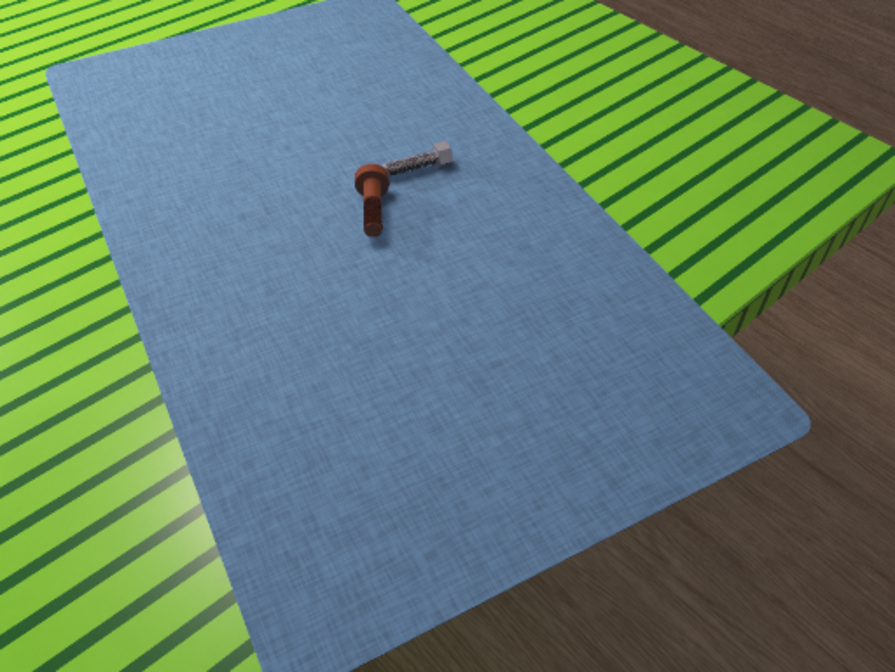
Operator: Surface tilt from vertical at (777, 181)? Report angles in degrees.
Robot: 90
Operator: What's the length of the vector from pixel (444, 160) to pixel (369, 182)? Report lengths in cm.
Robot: 6.0
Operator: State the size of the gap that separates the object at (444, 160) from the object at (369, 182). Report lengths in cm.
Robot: 0.6
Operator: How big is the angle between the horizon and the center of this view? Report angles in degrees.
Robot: 49
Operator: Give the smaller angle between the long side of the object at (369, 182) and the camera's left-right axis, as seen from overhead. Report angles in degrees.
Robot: 86
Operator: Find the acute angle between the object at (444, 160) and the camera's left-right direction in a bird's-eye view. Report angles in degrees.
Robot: 24
